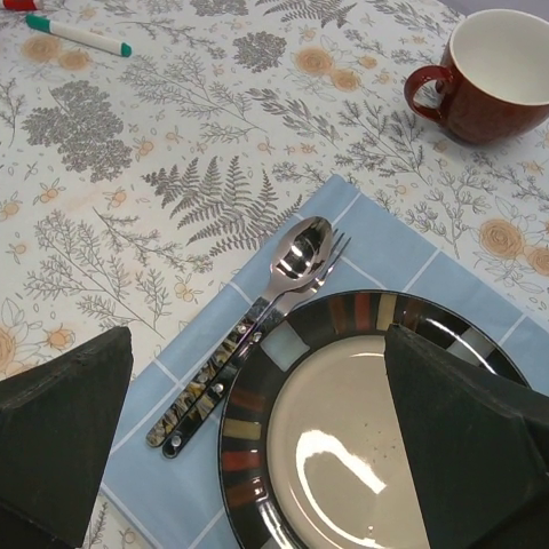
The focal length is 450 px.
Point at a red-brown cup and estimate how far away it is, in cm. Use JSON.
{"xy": [509, 69], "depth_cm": 39.3}
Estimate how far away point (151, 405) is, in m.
0.321
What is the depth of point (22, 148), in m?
0.416
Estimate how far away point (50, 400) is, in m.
0.092
